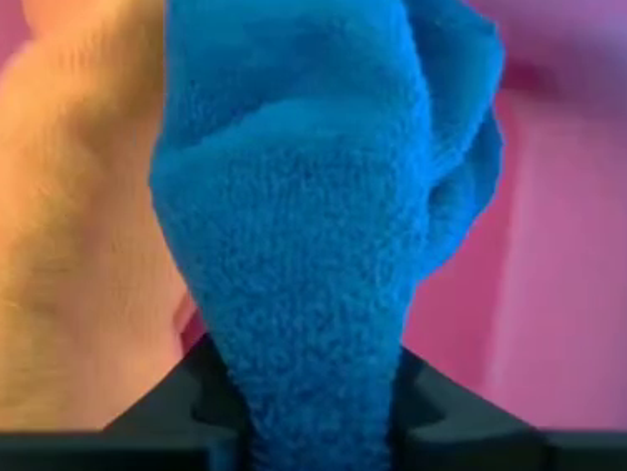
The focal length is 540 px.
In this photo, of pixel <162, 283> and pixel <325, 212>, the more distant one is pixel <162, 283>.
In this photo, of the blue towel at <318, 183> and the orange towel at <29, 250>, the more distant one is the orange towel.
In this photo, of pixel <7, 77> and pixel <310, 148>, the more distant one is pixel <7, 77>.
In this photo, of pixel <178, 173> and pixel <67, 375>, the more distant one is pixel <67, 375>.
